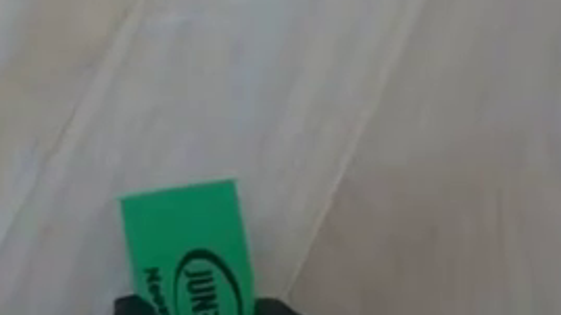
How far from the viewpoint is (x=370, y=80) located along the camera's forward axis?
107mm

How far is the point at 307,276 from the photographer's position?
0.328 feet

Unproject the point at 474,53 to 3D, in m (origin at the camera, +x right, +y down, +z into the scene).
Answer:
(0.028, -0.015, 0.110)

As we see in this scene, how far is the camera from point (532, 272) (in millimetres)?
104

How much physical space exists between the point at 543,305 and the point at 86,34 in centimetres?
7.8

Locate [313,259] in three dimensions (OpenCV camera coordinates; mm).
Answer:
(4, 15, 101)

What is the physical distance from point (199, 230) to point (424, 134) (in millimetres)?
37

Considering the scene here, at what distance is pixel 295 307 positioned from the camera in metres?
0.099

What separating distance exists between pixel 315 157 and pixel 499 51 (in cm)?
3.2

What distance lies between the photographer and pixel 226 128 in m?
0.104

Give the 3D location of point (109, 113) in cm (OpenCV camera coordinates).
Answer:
(-2.6, -0.7, 10.2)

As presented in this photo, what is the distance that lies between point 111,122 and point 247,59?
23 mm

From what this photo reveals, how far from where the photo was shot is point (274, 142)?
104 millimetres

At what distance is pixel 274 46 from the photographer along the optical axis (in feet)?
0.351

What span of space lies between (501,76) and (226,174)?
43 mm

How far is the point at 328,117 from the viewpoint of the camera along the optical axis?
0.106 m

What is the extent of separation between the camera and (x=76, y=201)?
0.324ft

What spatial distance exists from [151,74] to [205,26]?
1.1 cm
